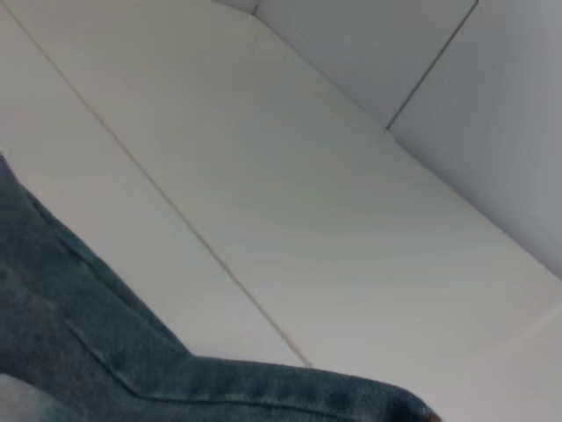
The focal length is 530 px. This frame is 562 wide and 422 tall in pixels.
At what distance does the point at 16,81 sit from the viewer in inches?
16.91

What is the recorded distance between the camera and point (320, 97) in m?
0.870

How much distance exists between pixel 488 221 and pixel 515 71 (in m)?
0.222

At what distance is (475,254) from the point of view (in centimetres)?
66.9

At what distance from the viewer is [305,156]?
63.2 cm

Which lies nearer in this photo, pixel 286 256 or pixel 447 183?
pixel 286 256

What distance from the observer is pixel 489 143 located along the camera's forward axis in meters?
0.812

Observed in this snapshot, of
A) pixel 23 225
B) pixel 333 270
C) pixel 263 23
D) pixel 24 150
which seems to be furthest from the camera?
pixel 263 23

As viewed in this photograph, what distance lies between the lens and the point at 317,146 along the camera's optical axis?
26.85 inches

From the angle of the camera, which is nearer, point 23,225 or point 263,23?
point 23,225

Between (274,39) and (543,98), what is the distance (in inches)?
19.48

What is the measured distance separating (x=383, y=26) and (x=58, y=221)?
0.710m

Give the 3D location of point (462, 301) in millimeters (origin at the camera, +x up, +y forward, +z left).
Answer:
(-90, 539, -177)

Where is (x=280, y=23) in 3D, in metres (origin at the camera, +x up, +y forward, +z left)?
(0.355, 1.005, 0.012)

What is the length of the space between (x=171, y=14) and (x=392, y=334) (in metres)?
0.599

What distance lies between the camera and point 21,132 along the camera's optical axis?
380 mm

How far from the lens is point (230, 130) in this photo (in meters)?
0.575

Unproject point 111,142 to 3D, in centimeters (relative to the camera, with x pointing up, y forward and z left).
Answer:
(5.6, 43.2, 14.1)

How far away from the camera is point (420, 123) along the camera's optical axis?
2.858 ft

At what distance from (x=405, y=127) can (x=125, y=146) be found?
565 millimetres

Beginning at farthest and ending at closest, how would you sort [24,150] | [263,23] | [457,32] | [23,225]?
[263,23] > [457,32] > [24,150] > [23,225]

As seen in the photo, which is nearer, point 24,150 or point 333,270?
point 24,150

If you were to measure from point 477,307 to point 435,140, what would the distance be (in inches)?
15.01
